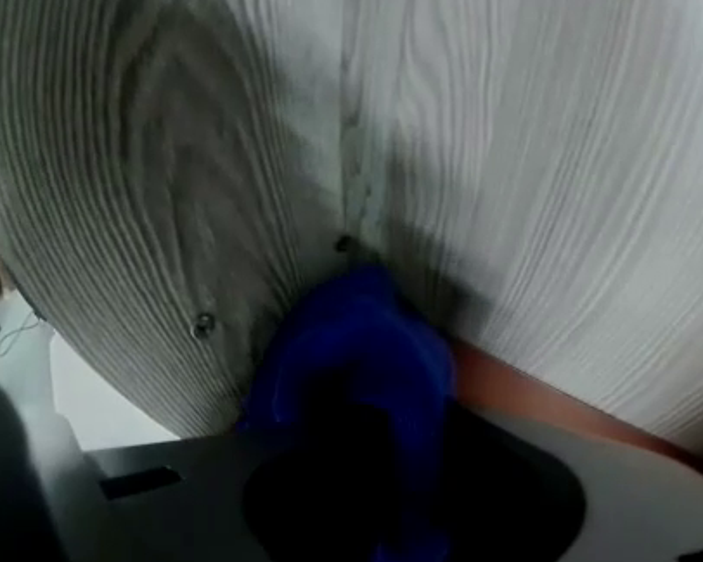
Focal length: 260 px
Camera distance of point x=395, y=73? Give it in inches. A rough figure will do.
3 inches.
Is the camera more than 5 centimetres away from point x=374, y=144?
Yes.
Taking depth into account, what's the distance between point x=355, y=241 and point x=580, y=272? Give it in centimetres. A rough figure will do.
10 centimetres.
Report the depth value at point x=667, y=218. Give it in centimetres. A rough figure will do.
4 centimetres.
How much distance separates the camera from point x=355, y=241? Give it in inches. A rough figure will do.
5 inches.
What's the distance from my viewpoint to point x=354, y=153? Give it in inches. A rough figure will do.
4 inches.
